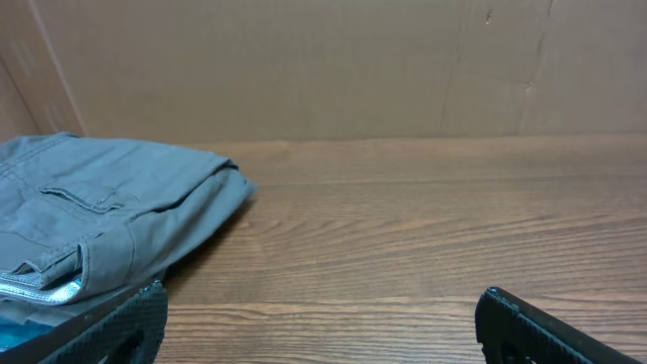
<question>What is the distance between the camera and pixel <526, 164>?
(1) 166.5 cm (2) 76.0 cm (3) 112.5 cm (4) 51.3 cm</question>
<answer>(4)</answer>
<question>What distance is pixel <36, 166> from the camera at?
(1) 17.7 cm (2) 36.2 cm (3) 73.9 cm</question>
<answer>(2)</answer>
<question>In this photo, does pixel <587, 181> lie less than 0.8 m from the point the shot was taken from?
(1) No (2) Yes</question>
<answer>(2)</answer>
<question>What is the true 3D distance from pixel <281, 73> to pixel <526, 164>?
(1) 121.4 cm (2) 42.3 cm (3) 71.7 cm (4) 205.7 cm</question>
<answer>(2)</answer>
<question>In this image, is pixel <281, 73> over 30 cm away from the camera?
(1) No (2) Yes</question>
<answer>(2)</answer>
